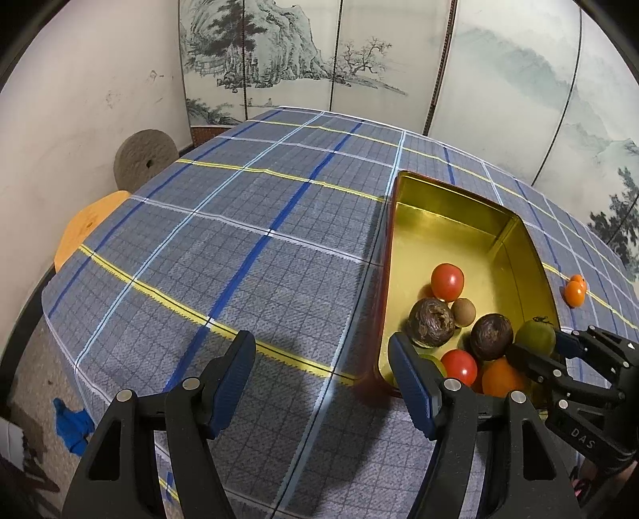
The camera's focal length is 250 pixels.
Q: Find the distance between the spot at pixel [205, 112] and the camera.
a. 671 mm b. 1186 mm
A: b
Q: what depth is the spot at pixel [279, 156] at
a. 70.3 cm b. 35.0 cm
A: b
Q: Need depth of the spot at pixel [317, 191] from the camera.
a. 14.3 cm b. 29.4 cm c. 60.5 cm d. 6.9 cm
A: b
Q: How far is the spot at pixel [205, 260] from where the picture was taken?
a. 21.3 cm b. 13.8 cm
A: a
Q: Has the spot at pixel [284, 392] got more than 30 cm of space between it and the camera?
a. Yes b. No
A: b
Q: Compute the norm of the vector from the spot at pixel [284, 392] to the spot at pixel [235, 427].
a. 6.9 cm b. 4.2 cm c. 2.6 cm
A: b
